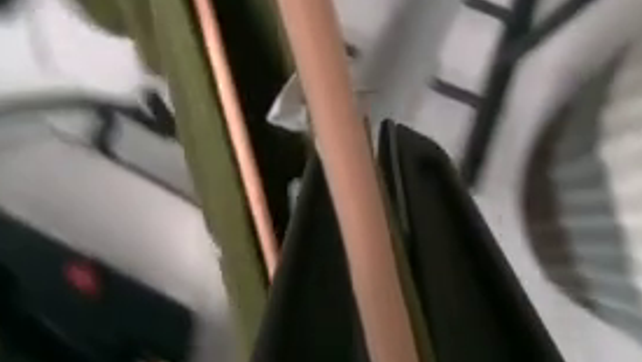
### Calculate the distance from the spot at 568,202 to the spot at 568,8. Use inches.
roughly 9.2 in

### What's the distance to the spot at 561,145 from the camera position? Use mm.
roughly 942 mm

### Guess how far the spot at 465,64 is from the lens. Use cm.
roughly 113.3 cm

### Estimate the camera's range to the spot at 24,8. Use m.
roughly 1.085 m

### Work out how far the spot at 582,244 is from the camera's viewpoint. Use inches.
roughly 36.0 in

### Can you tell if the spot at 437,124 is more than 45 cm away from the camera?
yes

